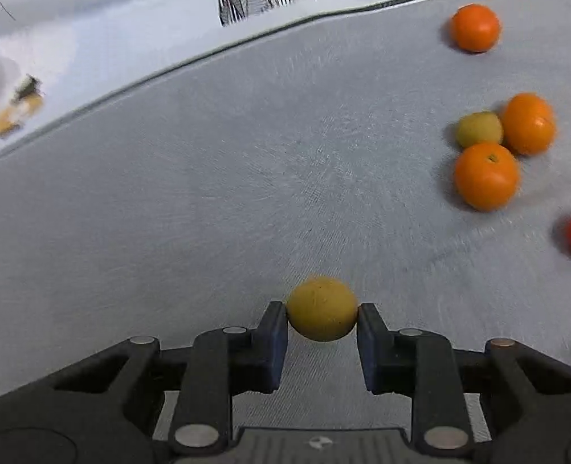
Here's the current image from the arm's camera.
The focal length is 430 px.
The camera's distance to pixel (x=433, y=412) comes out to 67 millimetres.
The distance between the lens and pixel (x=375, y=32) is 290 millimetres.
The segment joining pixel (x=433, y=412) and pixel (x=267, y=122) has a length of 236 millimetres.
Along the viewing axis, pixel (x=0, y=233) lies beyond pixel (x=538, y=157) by 42 millimetres.
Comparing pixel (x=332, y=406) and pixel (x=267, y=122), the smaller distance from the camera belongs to pixel (x=332, y=406).
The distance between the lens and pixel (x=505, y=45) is 270 millimetres.
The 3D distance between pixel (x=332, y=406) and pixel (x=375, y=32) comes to 258 millimetres.
